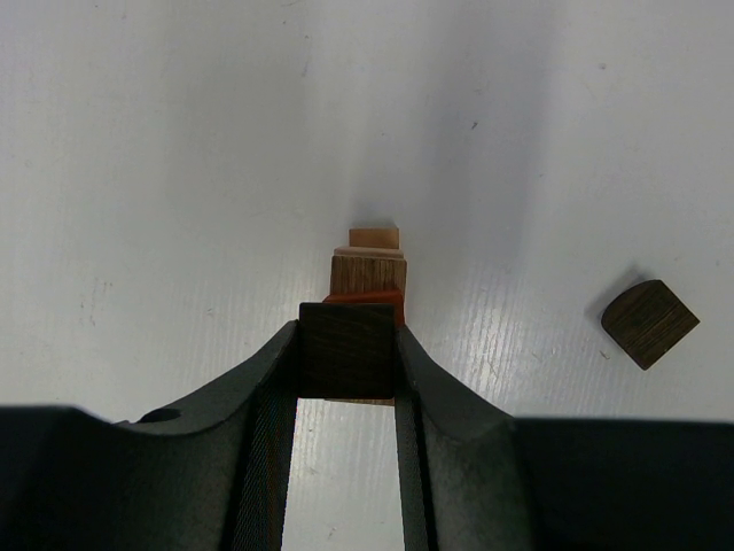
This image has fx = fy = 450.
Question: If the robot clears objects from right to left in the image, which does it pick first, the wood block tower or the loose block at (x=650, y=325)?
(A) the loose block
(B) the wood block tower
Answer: A

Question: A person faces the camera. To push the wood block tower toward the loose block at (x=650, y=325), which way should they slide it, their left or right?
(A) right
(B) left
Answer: B

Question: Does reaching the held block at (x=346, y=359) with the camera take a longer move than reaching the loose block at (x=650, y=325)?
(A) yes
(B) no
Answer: B

